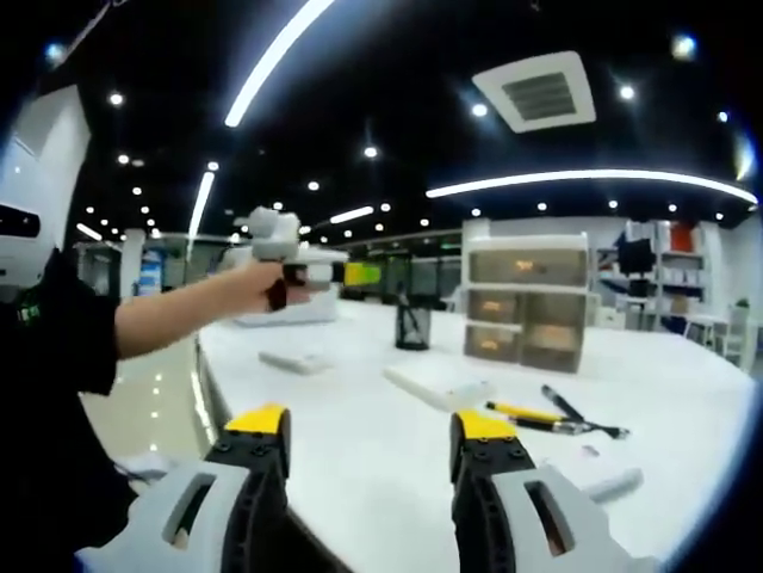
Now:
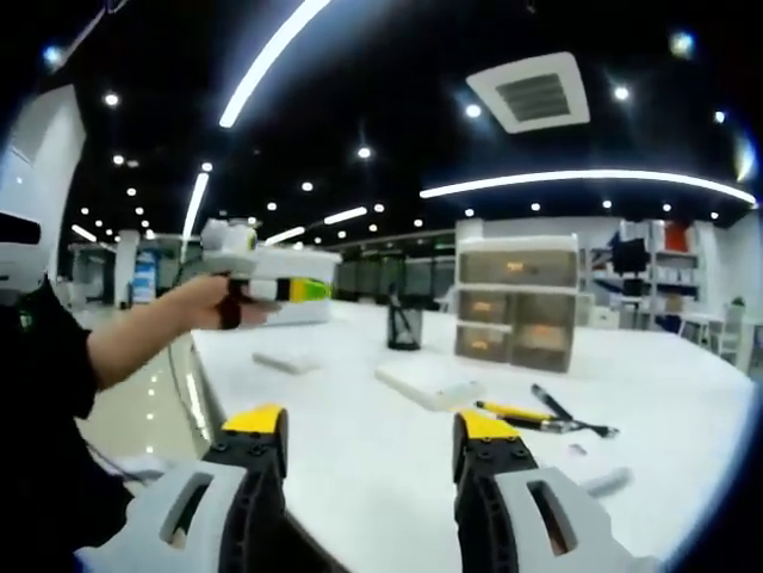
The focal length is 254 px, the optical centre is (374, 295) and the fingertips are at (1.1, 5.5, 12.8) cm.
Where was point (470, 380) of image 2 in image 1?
[480, 380]
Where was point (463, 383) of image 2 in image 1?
[473, 383]
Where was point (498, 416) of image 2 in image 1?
[510, 418]
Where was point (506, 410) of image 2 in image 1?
[518, 411]
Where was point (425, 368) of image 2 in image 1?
[434, 368]
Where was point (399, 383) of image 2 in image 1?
[408, 383]
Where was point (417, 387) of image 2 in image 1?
[427, 387]
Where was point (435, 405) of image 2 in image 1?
[446, 405]
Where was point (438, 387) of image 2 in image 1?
[448, 387]
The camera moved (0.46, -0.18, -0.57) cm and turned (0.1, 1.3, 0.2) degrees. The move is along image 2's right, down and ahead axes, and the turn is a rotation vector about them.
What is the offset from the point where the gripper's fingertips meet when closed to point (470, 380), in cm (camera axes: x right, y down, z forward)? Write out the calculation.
Same point in image 1: (480, 380)
Lens distortion: small
Corrected for the turn = (480, 380) rotated by (-0.1, -1.3, -0.2) degrees = (474, 379)
Shift in x = 474 - 470 = 4 px, too small to triangulate
Depth by eye ≈ 31.0 cm
Right of the camera ≈ 12.9 cm
Down from the camera ≈ 11.5 cm
From the fingertips = (right, down, depth) - fingertips = (12.9, 11.5, 31.0) - (1.1, 5.5, 12.8) = (11.8, 6.0, 18.2) cm
Would the fingertips close on that exact spot? no
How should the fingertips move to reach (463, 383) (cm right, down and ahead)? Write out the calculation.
Same point in image 1: (473, 383)
Lens distortion: small
Corrected for the turn = (473, 383) rotated by (-0.1, -1.3, -0.2) degrees = (467, 382)
Shift in x = 467 - 463 = 4 px, too small to triangulate
Depth by eye ≈ 29.5 cm
Right of the camera ≈ 11.3 cm
Down from the camera ≈ 11.3 cm
From the fingertips = (right, down, depth) - fingertips = (11.3, 11.3, 29.5) - (1.1, 5.5, 12.8) = (10.2, 5.8, 16.7) cm
Would the fingertips close on that exact spot? no
